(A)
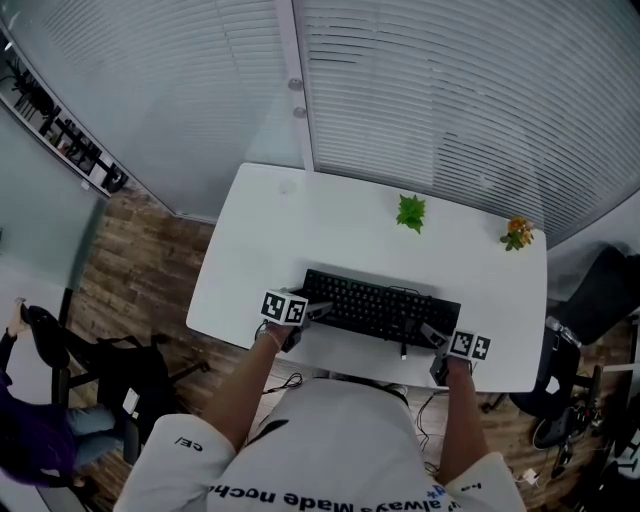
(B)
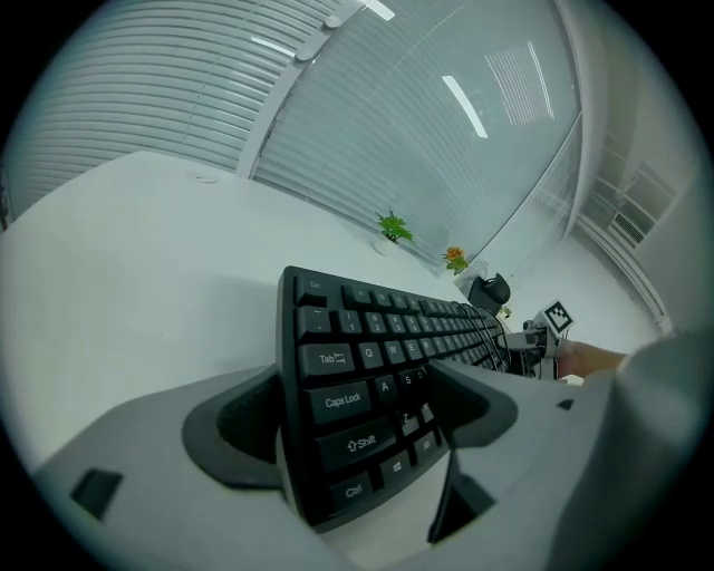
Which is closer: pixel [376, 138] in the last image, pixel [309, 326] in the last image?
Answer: pixel [309, 326] in the last image
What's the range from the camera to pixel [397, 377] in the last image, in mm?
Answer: ~95 millimetres
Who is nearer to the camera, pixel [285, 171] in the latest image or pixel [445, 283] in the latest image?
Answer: pixel [285, 171] in the latest image
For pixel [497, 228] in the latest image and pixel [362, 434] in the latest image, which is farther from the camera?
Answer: pixel [497, 228] in the latest image
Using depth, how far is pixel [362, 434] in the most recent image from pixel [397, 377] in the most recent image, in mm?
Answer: ~39 millimetres
